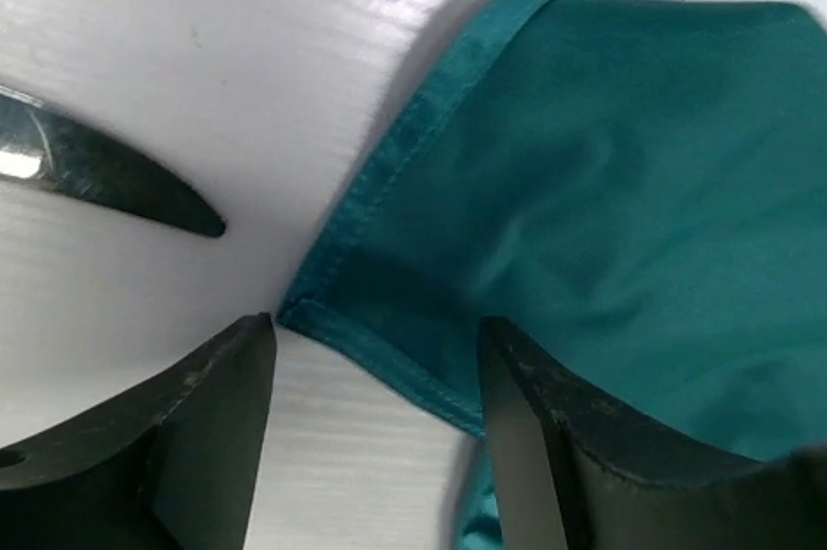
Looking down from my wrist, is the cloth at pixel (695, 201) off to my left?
no
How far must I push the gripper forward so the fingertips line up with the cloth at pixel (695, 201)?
3.4 centimetres
